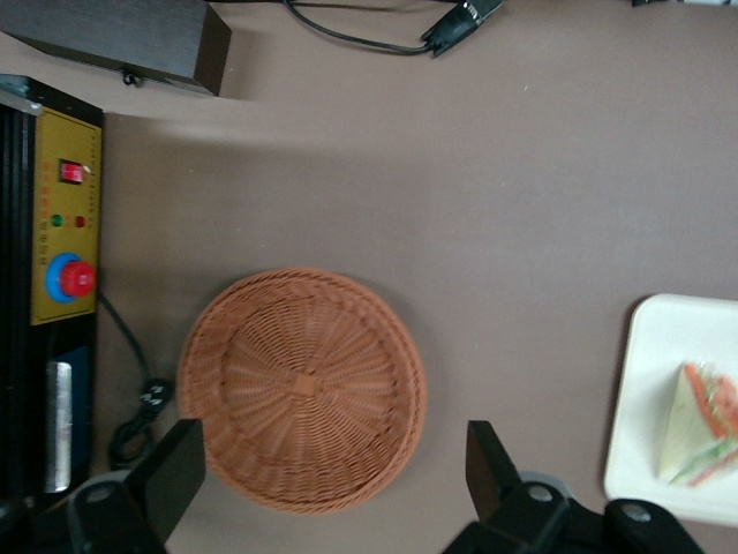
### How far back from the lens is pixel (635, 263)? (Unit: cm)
52.6

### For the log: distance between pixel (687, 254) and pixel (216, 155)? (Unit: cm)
57.7

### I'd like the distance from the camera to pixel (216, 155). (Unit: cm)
55.3

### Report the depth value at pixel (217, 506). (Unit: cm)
59.6

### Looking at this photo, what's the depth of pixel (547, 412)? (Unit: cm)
55.0

